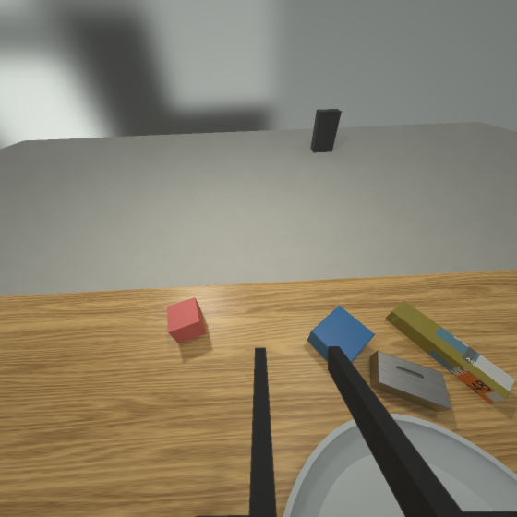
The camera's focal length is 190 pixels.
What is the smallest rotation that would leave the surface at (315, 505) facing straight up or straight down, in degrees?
34
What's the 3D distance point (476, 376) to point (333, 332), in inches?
5.5
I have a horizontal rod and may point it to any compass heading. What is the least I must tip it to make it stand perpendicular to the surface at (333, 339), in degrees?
90
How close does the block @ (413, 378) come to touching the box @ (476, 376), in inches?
0.9
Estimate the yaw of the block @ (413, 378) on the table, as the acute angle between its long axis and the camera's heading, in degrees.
68
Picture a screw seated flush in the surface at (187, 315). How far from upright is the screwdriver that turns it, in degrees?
0
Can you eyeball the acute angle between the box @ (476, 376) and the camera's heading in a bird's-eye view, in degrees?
33
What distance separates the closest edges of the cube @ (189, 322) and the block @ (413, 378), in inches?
7.8
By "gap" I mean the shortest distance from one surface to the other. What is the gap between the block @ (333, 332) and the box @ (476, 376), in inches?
1.9
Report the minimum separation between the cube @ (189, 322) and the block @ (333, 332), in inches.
5.1
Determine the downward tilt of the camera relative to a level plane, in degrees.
46
